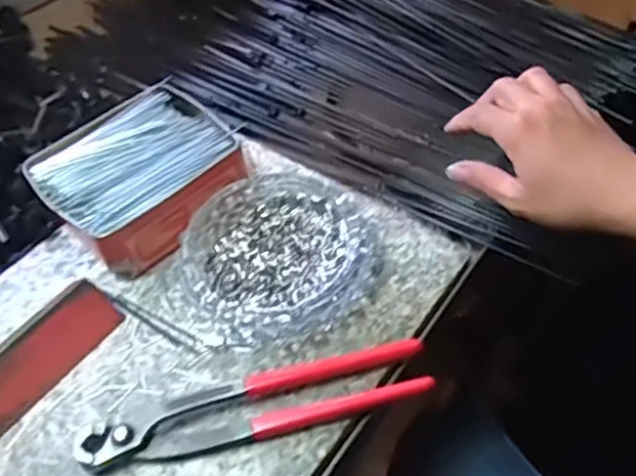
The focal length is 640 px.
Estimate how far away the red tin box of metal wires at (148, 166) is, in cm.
45.5
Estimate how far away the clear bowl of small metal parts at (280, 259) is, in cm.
43.2
